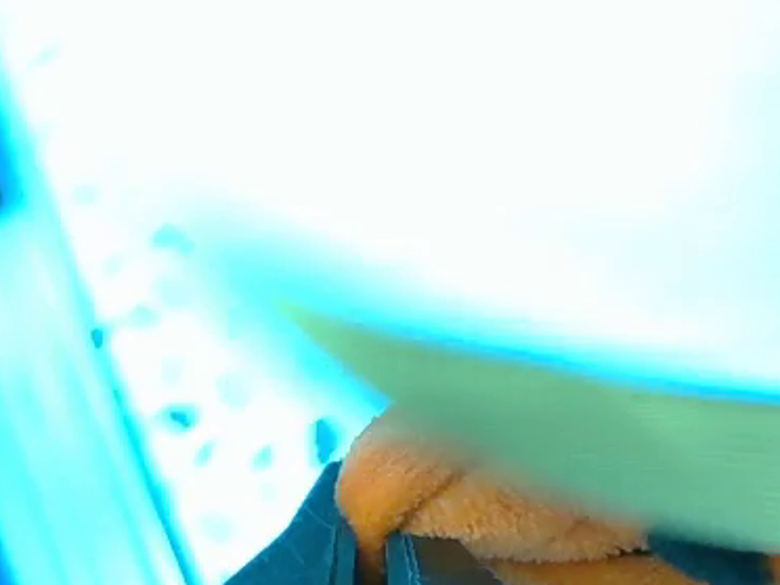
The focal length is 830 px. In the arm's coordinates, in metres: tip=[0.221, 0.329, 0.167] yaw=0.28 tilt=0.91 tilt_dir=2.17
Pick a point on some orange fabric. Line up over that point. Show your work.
Orange fabric: pixel (401, 487)
Where the gripper would land: (541, 425)
Gap right in the image ~ 0.017 m (measured in the arm's xy plane; from this camera angle, the point appears left of the landing spot)
Gap up in the image ~ 0.005 m (measured in the arm's xy plane; from this camera angle, the point appears below the landing spot)
Image right, in the arm's axes = (cos(yaw), sin(yaw)) = (cos(0.28), sin(0.28)) = (0.961, 0.276)
Image up, in the arm's axes = (-sin(yaw), cos(yaw)) = (-0.276, 0.961)
Move = gap right * image right + gap up * image up = 0.017 * (0.961, 0.276) + 0.005 * (-0.276, 0.961) = (0.015, 0.009) m
Target = tip + move = (0.221, 0.329) + (0.015, 0.009) = (0.236, 0.338) m
Distance to move = sqrt(0.015**2 + 0.009**2) = 0.017 m
Lined up before the move (within 0.02 m)? 0.017 < 0.02, so yes
